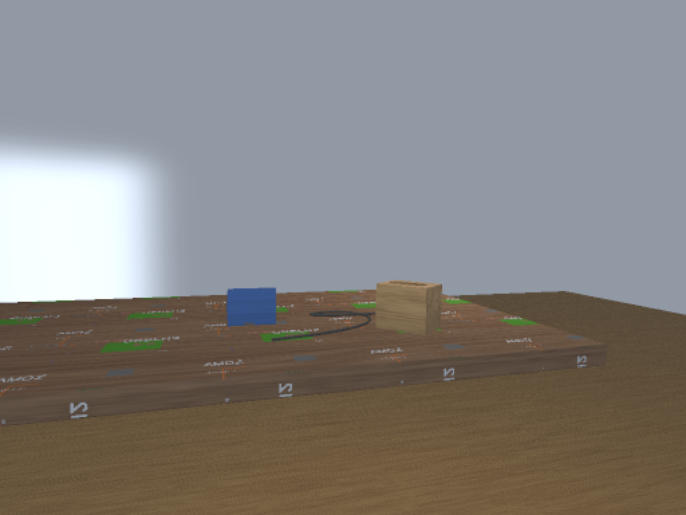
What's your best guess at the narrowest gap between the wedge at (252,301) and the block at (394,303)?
16 centimetres
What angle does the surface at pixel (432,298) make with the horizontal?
90 deg
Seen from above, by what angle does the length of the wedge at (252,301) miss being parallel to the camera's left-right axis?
75 deg
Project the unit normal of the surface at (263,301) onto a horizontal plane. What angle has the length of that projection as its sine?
90 deg
